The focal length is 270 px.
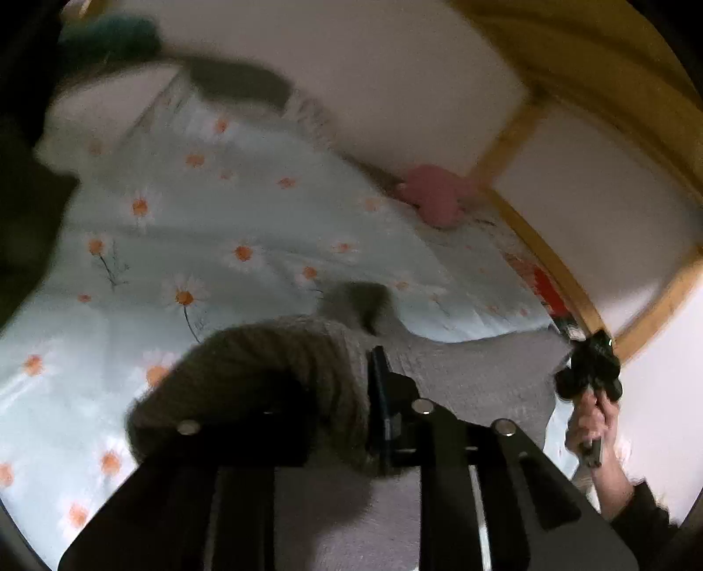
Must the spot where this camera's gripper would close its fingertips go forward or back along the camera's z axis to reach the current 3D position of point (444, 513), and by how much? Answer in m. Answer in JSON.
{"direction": "back", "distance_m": 0.089}

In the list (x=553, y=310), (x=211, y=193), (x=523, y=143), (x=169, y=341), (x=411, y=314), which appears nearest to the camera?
(x=169, y=341)

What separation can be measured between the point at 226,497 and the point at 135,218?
0.233 metres

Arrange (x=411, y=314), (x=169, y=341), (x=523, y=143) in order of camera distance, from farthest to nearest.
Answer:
(x=523, y=143) > (x=411, y=314) > (x=169, y=341)

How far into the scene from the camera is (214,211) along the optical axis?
0.224m

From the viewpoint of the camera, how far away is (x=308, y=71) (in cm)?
65.0

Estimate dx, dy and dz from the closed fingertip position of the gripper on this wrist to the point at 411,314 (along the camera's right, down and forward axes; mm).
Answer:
(86, -9, 240)

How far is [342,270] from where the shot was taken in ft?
1.005

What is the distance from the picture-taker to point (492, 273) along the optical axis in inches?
29.54

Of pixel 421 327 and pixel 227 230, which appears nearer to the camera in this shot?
pixel 227 230

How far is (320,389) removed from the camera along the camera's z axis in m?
0.089

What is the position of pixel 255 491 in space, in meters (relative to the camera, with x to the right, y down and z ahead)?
(-0.021, 0.044, 0.047)

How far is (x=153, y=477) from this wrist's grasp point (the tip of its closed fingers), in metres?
0.101

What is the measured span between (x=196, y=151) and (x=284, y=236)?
0.142m

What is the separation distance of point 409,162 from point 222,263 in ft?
3.476

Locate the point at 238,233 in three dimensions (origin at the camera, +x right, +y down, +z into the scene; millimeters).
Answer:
(-105, -59, 236)

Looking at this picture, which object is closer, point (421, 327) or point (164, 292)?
point (164, 292)

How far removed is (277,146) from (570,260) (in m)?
1.200

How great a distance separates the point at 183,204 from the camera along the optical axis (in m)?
0.205

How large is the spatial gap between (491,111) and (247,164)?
1262 mm

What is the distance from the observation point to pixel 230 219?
23.4 centimetres

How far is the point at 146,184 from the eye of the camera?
18.2 centimetres

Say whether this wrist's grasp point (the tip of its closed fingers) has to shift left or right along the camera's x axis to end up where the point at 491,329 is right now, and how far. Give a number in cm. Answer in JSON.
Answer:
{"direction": "right", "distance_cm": 28.9}

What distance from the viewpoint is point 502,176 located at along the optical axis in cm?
116.8

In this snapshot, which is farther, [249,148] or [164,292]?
[249,148]

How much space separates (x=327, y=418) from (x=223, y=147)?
11.78 inches

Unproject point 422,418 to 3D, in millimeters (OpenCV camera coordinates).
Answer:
(21, 36, 73)
